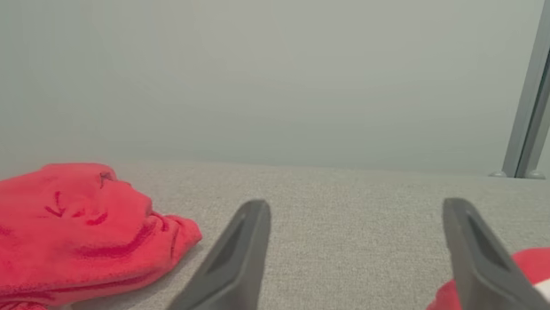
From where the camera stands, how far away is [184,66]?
2.269 ft

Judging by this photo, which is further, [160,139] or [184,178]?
[160,139]

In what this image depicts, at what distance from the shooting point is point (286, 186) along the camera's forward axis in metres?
0.421

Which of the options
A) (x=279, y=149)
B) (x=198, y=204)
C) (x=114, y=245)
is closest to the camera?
(x=114, y=245)

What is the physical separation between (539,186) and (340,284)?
10.73 inches

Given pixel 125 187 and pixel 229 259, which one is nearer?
pixel 229 259

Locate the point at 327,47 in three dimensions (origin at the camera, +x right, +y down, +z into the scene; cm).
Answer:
(7.8, -16.0, 65.9)

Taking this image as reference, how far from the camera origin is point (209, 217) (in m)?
0.369

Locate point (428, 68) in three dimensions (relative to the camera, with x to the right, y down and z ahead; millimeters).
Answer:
(237, -133, 658)

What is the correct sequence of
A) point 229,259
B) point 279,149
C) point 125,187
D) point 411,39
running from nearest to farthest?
1. point 229,259
2. point 125,187
3. point 411,39
4. point 279,149

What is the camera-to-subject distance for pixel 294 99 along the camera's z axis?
27.50 inches

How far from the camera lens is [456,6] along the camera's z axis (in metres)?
0.615

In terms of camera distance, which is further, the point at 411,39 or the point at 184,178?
the point at 411,39

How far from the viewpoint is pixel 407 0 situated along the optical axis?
0.619 meters

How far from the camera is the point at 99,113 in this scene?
736mm

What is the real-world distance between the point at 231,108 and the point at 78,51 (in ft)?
0.746

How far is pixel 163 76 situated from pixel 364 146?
0.327m

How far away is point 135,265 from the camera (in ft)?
0.905

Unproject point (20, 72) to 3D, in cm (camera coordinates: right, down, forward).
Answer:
(-36.6, -12.0, 71.5)

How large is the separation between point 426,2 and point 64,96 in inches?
21.96

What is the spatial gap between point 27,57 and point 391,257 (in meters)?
0.627

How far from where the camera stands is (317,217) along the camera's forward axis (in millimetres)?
364

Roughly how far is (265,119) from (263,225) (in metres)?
0.622
